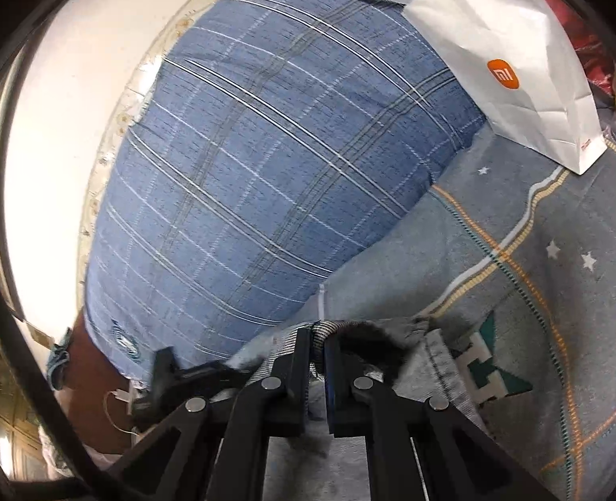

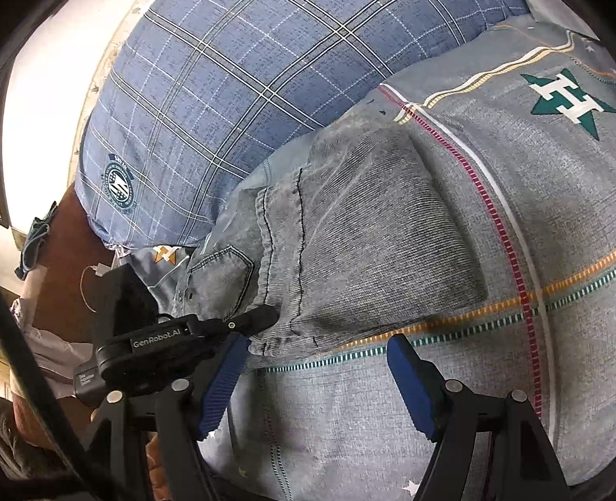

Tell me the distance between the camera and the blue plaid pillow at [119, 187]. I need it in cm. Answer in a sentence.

From the look of it, the blue plaid pillow at [119, 187] is 46.6 centimeters from the camera.

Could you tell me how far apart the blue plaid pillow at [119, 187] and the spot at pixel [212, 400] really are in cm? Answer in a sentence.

A string stretched from the blue plaid pillow at [119, 187] to the spot at pixel [212, 400] would measure 63.0 centimeters.

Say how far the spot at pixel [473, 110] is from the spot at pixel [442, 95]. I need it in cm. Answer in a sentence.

distance from the spot at pixel [473, 110] to the spot at pixel [442, 95] is roughly 4.8 centimeters

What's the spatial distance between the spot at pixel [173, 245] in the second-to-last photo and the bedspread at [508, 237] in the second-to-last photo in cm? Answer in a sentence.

The actual distance between the spot at pixel [173, 245] in the second-to-last photo and the bedspread at [508, 237] in the second-to-last photo is close to 47.1 centimeters.

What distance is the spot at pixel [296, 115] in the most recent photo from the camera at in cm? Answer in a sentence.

The estimated depth of the spot at pixel [296, 115] in the most recent photo from the camera is 35.8 centimeters.

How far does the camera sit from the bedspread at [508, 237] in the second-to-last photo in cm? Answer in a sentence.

The picture puts the bedspread at [508, 237] in the second-to-last photo at a depth of 16.9 centimeters.

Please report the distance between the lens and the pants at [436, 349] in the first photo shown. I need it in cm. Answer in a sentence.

The distance between the lens and the pants at [436, 349] in the first photo shown is 15.2 centimeters.

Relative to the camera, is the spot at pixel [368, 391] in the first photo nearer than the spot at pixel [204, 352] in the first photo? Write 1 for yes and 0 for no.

1

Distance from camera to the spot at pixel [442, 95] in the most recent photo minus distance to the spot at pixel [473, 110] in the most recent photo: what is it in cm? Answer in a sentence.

Compared with the spot at pixel [473, 110] in the most recent photo, the spot at pixel [442, 95] in the most recent photo is farther from the lens by 3.2 centimeters.

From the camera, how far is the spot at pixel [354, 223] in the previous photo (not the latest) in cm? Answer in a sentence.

The distance between the lens and the spot at pixel [354, 223] in the previous photo (not the latest) is 34.3 centimeters.

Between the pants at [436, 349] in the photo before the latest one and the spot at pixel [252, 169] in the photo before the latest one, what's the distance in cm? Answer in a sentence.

The straight-line distance between the pants at [436, 349] in the photo before the latest one and the spot at pixel [252, 169] in the photo before the latest one is 30.3 centimeters.

